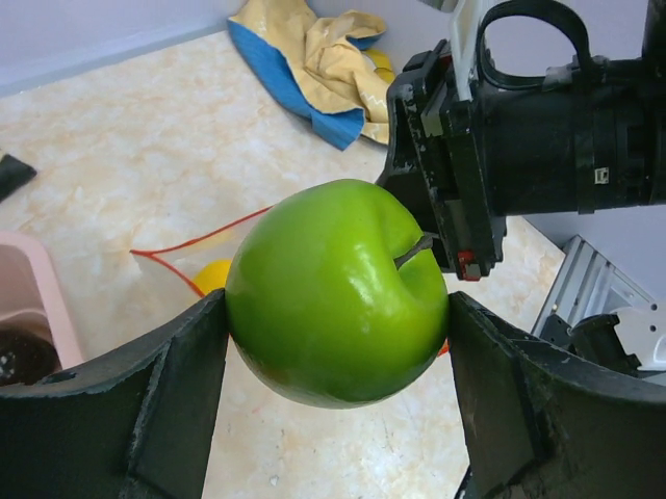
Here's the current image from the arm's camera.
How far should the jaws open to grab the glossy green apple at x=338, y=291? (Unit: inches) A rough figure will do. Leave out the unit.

3

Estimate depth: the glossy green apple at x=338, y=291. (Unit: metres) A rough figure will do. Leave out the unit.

0.11

